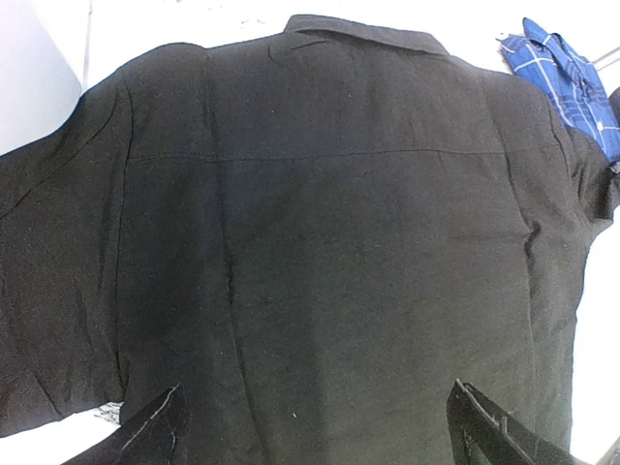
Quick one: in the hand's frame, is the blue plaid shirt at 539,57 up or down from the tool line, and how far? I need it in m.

0.166 up

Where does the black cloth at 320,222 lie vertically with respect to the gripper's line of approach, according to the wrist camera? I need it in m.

0.006 up

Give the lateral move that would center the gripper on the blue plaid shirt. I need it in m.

0.268 right

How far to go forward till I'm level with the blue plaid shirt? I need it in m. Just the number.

0.294

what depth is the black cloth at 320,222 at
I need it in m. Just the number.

0.218

